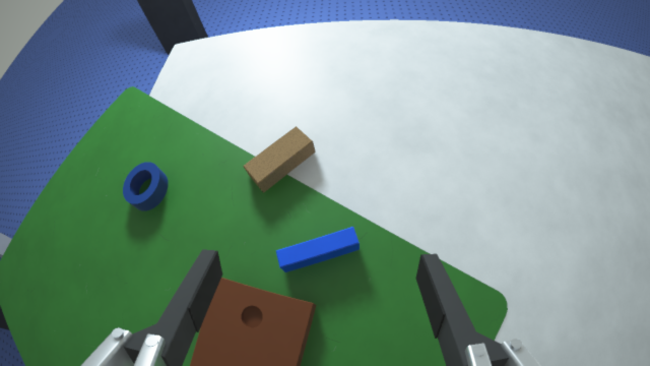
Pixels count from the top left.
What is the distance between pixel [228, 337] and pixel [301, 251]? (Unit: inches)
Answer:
4
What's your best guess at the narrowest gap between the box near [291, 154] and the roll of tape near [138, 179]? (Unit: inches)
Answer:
4
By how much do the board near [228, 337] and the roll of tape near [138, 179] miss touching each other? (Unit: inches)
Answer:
5
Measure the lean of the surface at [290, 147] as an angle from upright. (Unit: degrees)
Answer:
90
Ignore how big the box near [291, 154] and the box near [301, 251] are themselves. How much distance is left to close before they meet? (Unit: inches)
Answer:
3
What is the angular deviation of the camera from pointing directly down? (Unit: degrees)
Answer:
29
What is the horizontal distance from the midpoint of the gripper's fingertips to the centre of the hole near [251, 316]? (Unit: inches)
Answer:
3
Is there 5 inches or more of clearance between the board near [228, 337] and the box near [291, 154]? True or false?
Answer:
False
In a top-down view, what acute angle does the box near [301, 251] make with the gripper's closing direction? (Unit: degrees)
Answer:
17
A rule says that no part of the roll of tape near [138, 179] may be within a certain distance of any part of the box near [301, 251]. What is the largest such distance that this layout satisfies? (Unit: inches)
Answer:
6
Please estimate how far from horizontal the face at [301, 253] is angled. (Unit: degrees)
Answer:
1
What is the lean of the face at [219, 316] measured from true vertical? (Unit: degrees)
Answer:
90
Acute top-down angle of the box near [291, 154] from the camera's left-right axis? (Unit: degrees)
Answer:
41
